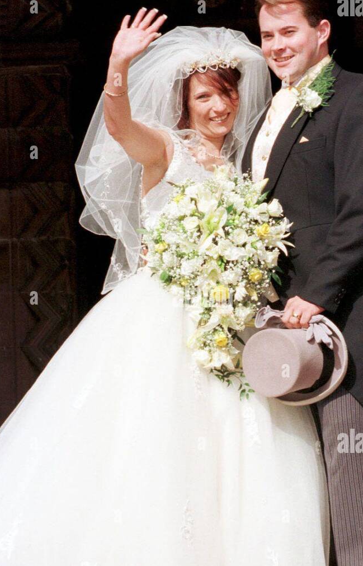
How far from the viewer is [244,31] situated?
21.2ft

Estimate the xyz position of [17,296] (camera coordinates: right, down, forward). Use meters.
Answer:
(-0.90, 0.08, 6.12)

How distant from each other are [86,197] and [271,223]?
0.93m

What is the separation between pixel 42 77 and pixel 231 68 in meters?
1.95

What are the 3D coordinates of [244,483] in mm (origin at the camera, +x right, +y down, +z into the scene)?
(221, 699, 3887)

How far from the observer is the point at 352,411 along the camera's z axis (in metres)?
3.93

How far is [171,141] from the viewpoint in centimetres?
444

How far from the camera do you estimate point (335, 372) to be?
12.9 ft

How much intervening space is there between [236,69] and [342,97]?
1.75 feet

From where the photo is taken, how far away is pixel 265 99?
14.9 ft

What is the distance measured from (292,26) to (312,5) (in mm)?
113

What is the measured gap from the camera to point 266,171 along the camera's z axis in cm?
424

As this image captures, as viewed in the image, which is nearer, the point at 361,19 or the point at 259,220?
the point at 259,220

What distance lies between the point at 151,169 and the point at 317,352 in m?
1.07

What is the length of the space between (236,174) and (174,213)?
12.2 inches

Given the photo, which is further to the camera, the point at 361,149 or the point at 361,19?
the point at 361,19

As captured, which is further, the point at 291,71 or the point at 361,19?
the point at 361,19

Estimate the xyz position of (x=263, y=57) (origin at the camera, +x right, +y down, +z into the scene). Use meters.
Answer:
(0.33, -0.90, 4.53)

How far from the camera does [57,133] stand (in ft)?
20.1

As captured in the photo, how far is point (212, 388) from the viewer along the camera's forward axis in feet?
13.2

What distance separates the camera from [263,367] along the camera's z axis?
3858 mm
